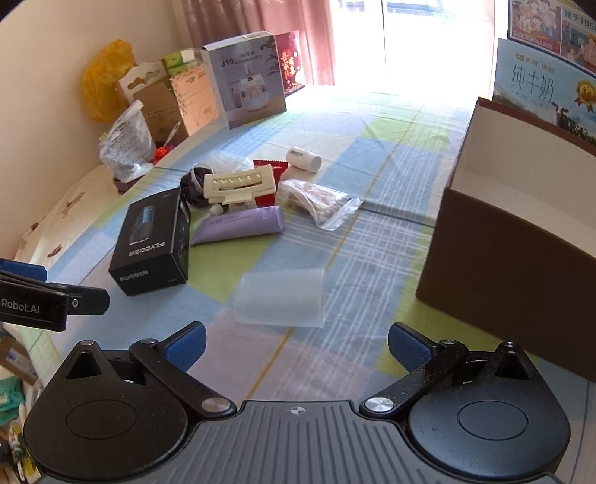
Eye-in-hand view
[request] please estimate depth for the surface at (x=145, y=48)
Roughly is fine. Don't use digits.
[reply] One hundred twenty-six centimetres
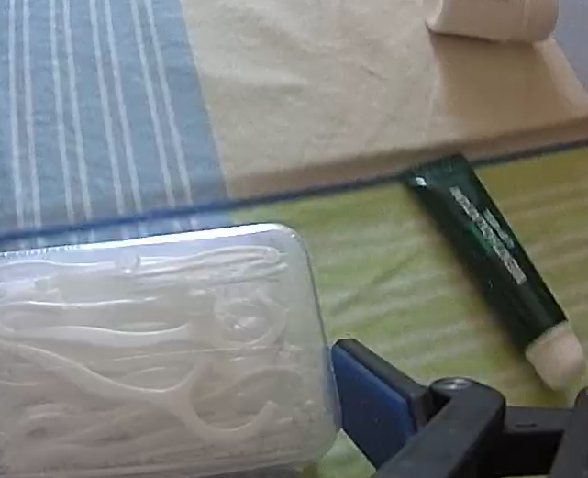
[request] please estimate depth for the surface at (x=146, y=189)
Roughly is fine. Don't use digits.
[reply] Nineteen centimetres
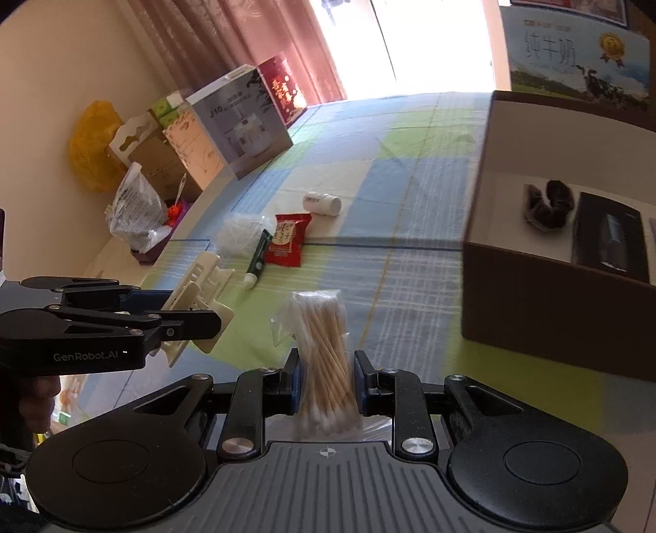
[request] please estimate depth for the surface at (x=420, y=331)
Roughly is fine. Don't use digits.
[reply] Twenty-six centimetres
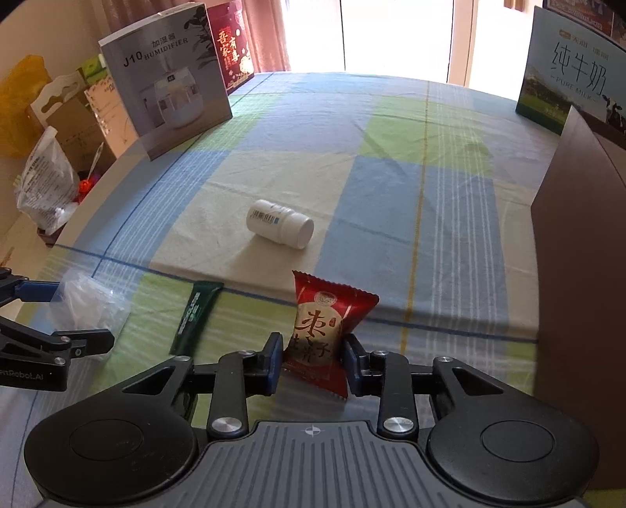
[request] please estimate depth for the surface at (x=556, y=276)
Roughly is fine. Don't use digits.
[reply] Fifteen centimetres
